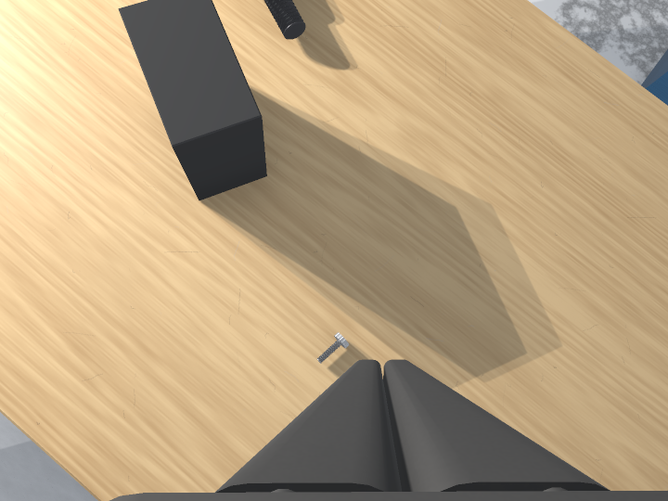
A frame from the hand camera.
[request] Which one is closer to the lens, the box at (199, 92) or the bolt at (334, 347), in this image?
[reply] the box
[request] Is the spot at pixel (99, 26) or the spot at pixel (565, 11) the nearer one?
[reply] the spot at pixel (99, 26)
[request] How far is it from the spot at pixel (324, 308) over to the bolt at (334, 347) in centimeters?
[reply] 3.0 cm
[request] Find the difference in distance from the camera, the spot at pixel (626, 100) versus the spot at pixel (324, 308). Measure in centimeters.
[reply] 6.4 cm
[request] How far does the camera sit from the spot at pixel (605, 422) in centimeters?
[reply] 37.5 cm
[request] what is distance between the box at (199, 92) and the spot at pixel (99, 26)
Measure in centimeters.
[reply] 17.6 cm
[request] What distance separates the spot at pixel (8, 29) from the camera in centimeters?
[reply] 40.0 cm
[request] Is distance camera to the spot at pixel (623, 355) smaller than 16 cm? (Y/N)
[reply] N
